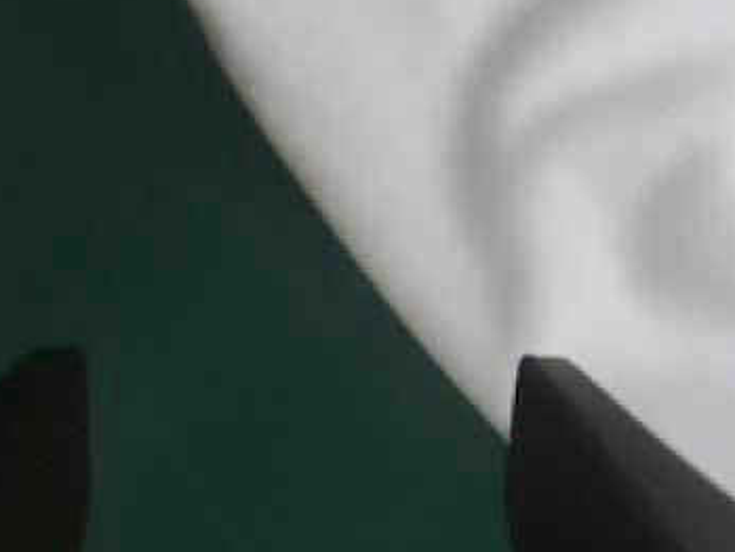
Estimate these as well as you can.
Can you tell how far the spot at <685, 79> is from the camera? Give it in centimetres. I'd say 15.8 centimetres.
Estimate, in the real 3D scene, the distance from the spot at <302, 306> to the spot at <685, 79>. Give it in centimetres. 7.5 centimetres or so.
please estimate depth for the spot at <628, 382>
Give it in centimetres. It's roughly 17.4 centimetres from the lens.
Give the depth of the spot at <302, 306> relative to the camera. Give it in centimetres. The camera is 18.7 centimetres from the spot at <302, 306>.
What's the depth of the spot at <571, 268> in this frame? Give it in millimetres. I'd estimate 169 millimetres.
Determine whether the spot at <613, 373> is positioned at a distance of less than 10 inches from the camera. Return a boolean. True
